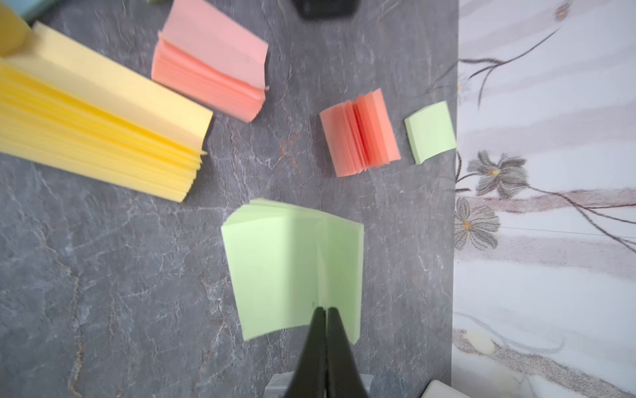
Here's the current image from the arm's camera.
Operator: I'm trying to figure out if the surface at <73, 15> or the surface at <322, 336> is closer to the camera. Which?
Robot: surface at <322, 336>
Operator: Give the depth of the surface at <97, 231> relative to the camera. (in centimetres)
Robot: 15.5
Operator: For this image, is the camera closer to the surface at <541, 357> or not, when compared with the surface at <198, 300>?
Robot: no
